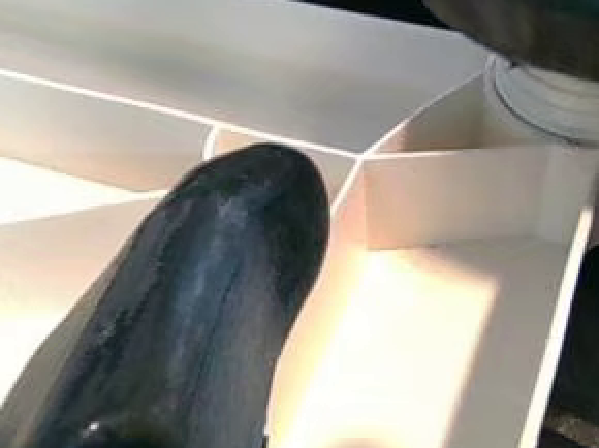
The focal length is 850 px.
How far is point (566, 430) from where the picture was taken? Around 0.166 m
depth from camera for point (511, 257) Around 0.192 m
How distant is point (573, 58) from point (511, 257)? Around 0.050 m
